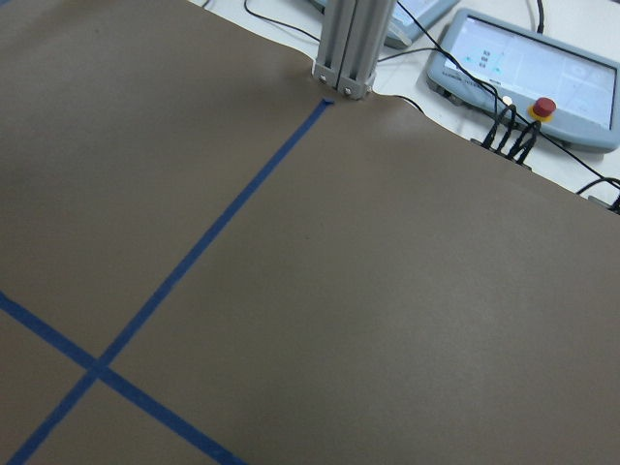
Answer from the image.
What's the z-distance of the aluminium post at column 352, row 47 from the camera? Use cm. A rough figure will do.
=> About 47 centimeters
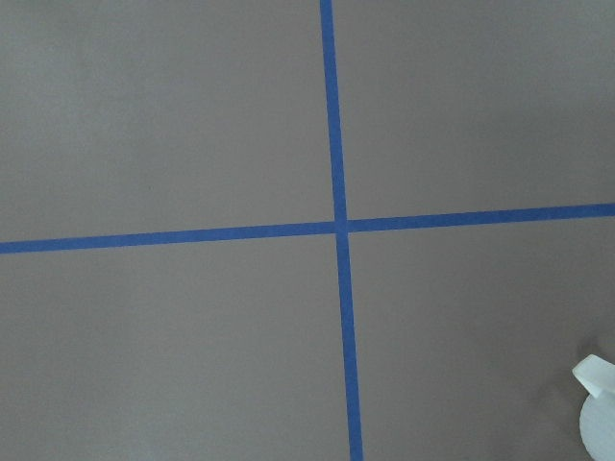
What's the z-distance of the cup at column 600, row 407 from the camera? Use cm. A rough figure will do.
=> About 32 centimeters
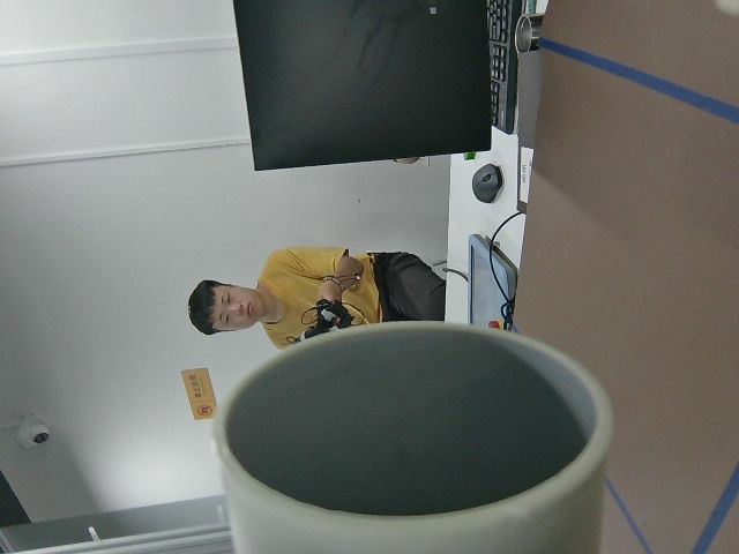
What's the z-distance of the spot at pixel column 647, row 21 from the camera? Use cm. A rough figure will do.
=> About 43 centimeters
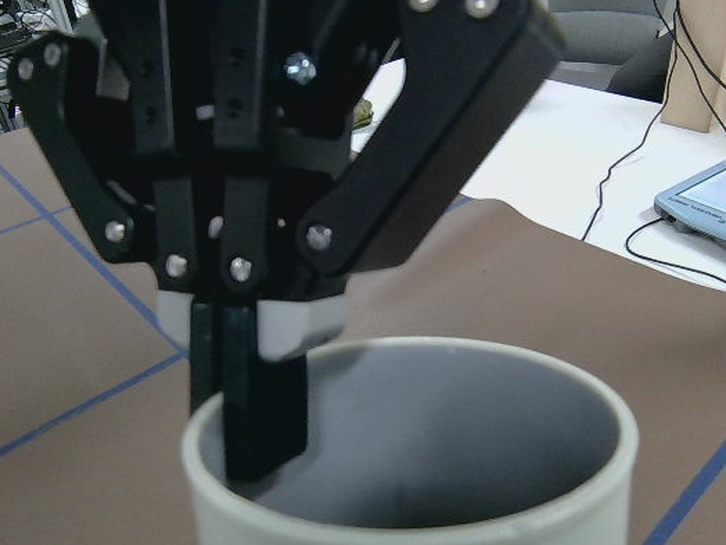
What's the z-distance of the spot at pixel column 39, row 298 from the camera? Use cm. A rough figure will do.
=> About 71 centimeters
